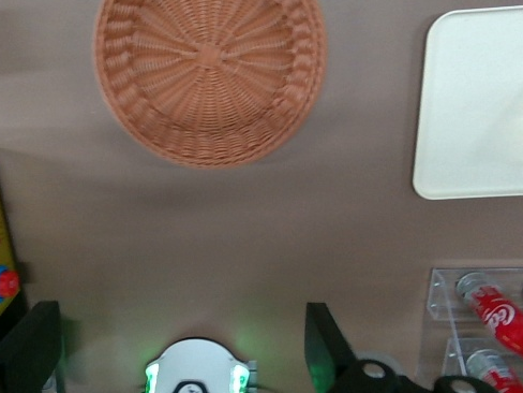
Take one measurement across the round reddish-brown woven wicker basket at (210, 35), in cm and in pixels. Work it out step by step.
Real span ≈ 28.9 cm
Edge pixels: (97, 75), (322, 19)
Span in pixels = sqrt((322 - 97)^2 + (75 - 19)^2) = 232 px
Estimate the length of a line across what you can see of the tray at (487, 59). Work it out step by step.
Real span ≈ 26.7 cm
Edge pixels: (485, 9), (485, 195)
Span in pixels = 195 - 9 = 186 px
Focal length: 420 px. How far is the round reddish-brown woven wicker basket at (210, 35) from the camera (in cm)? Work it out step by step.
Distance from the camera = focal length * real span / span in pixels = 420 * 28.9 / 232 = 52.3 cm
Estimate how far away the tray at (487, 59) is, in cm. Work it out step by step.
Distance from the camera = focal length * real span / span in pixels = 420 * 26.7 / 186 = 60.3 cm
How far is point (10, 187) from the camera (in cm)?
66.3
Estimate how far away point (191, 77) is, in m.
0.58
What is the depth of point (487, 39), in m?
0.55
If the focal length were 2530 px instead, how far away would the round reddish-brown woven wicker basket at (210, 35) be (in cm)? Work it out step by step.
Distance from the camera = focal length * real span / span in pixels = 2530 * 28.9 / 232 = 315.2 cm
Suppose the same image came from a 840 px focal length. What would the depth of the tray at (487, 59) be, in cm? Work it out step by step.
Distance from the camera = focal length * real span / span in pixels = 840 * 26.7 / 186 = 120.6 cm
